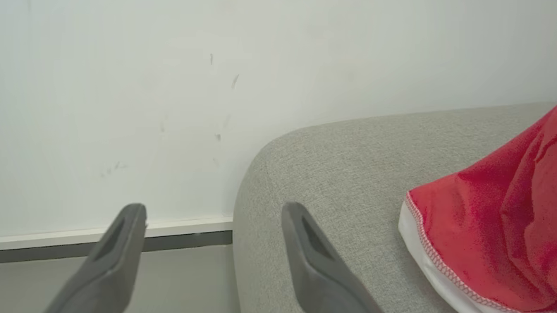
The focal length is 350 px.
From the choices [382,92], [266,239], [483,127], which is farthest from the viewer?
[382,92]

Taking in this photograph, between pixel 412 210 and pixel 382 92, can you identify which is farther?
pixel 382 92

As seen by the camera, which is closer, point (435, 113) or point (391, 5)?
point (435, 113)

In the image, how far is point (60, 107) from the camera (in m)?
0.49

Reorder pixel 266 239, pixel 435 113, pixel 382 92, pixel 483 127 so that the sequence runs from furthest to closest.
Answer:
pixel 382 92 → pixel 435 113 → pixel 483 127 → pixel 266 239

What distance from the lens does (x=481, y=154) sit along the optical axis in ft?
1.10

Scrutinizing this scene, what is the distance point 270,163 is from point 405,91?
0.972ft

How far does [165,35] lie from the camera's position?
475 mm

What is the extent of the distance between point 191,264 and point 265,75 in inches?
15.02

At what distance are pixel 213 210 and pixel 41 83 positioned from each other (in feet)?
1.14

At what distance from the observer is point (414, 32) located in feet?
1.75

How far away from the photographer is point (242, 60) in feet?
1.67

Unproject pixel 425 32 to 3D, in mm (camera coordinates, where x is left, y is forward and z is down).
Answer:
(-203, 537, -170)

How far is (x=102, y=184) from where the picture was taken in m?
0.57

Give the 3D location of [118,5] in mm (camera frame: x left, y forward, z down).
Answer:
(207, 446, -197)

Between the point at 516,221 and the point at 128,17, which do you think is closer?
the point at 516,221

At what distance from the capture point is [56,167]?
21.23 inches

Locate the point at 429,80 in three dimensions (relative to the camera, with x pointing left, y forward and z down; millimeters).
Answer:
(-225, 575, -112)

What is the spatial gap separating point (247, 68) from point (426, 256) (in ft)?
1.25

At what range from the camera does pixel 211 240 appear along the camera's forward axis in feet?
2.18

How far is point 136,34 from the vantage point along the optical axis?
0.47m

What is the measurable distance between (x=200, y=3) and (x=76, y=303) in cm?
46.6

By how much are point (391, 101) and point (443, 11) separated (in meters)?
0.13
